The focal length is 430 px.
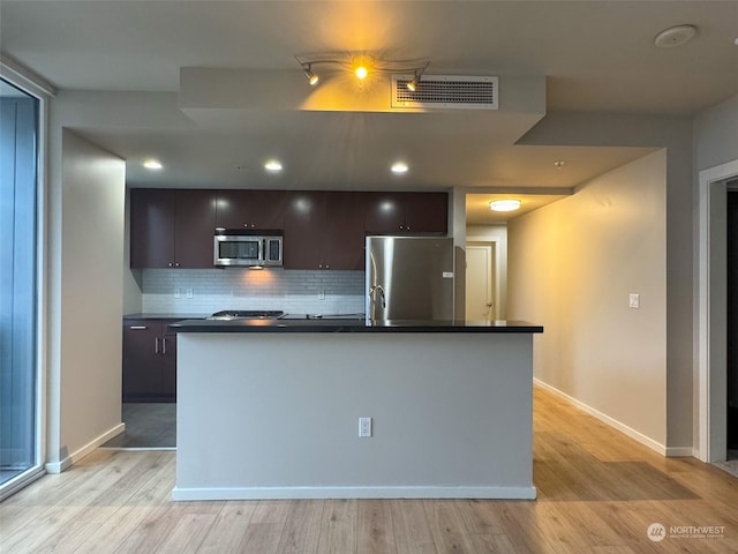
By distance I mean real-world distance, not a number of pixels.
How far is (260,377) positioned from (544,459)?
2.05 m

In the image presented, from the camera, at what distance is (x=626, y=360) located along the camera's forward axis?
358 cm

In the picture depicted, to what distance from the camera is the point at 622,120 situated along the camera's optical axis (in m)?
3.15

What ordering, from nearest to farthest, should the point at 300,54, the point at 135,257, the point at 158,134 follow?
the point at 300,54
the point at 158,134
the point at 135,257

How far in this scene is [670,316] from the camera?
315cm

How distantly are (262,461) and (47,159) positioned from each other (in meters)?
2.35

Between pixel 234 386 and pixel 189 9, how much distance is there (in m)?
1.87

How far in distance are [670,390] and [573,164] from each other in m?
1.86

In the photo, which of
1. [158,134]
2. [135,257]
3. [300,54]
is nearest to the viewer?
[300,54]

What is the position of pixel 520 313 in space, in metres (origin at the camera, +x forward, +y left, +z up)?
(5.76, -2.01, -0.48)

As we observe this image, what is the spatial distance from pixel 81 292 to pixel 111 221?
678mm

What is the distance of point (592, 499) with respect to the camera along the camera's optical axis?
2.47m

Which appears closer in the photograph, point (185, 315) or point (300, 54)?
point (300, 54)

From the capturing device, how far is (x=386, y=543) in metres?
2.03

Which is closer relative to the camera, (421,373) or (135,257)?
(421,373)

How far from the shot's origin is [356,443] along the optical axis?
2449 mm

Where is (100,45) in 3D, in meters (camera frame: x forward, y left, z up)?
(2.28, 1.41, 1.21)

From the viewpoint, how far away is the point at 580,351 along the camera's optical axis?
432cm

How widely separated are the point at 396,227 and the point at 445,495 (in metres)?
2.88

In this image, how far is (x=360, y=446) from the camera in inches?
96.5

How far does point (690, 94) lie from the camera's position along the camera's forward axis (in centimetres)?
279

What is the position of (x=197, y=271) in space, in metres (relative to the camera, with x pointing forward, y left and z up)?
(5.04, 1.99, 0.06)

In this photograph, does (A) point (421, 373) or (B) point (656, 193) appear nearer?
(A) point (421, 373)
